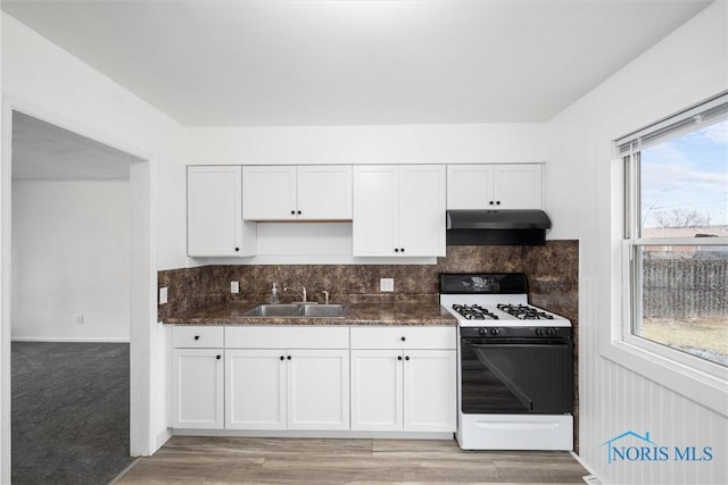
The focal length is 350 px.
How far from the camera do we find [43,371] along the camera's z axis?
12.7 feet

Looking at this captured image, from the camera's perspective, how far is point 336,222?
320 cm

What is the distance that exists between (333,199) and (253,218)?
0.69 m

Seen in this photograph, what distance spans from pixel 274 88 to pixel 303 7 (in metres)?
0.80

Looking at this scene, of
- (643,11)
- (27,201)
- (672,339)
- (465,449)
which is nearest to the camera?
(643,11)

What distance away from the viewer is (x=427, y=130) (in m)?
2.88

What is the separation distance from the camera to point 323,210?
2.88 metres

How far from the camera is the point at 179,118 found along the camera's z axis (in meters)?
2.72

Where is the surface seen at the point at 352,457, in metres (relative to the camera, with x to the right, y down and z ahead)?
(-0.08, 1.45, 2.35)

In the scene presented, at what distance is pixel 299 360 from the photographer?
250 cm

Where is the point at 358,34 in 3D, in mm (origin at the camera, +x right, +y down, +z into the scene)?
(-24, -984, 1645)

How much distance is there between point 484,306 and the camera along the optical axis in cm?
304

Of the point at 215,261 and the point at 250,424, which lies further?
the point at 215,261

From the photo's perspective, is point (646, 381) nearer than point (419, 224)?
Yes

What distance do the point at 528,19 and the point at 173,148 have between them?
101 inches

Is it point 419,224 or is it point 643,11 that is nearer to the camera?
point 643,11

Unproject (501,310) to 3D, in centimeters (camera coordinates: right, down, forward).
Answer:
(111, 55, 282)

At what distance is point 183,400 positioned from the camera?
254 cm

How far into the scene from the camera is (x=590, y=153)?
2242 mm

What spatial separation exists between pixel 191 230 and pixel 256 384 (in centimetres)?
136

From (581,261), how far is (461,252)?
3.33 feet

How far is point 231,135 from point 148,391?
2034mm

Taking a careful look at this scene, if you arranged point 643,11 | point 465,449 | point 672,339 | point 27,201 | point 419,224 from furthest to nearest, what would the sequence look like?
point 27,201, point 419,224, point 465,449, point 672,339, point 643,11
